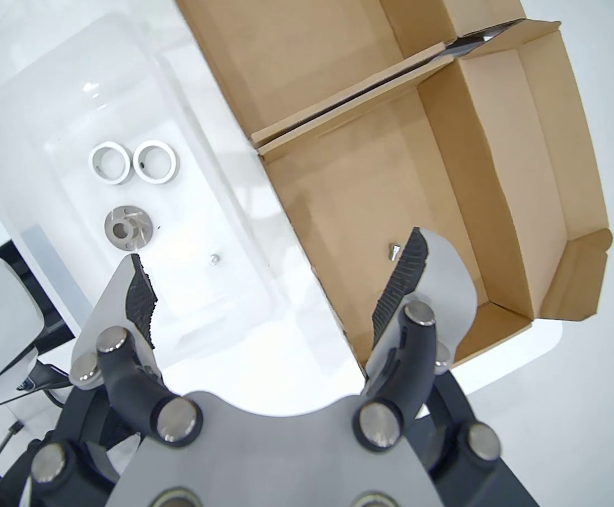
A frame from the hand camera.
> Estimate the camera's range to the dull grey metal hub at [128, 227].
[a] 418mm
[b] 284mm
[b] 284mm
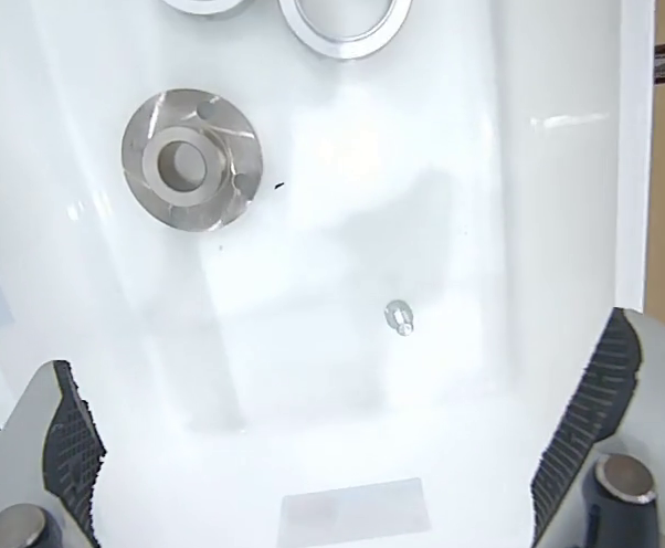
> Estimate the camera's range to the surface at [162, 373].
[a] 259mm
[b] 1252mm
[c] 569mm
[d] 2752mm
[a] 259mm
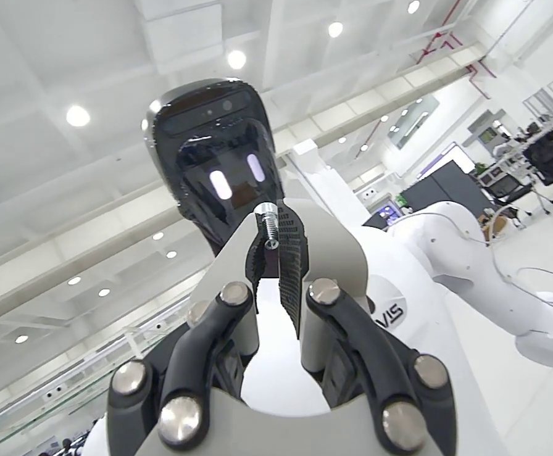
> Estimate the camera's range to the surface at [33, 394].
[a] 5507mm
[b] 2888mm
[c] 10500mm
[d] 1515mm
[a] 5507mm
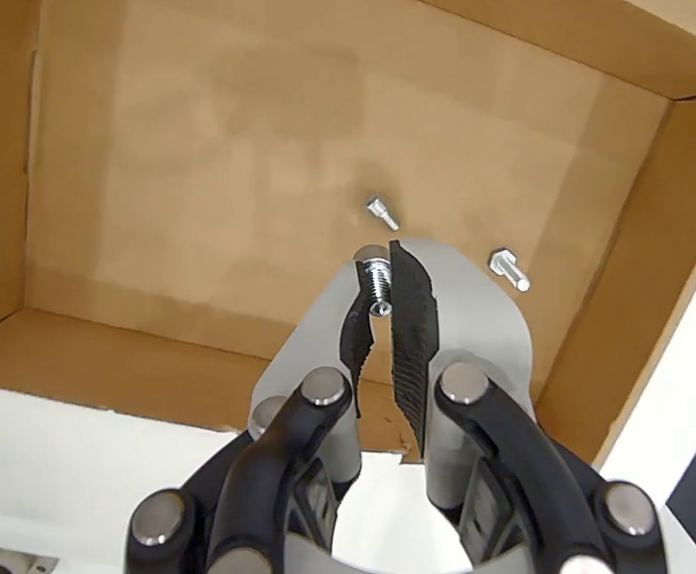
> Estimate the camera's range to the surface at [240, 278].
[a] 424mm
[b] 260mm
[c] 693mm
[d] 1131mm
[b] 260mm
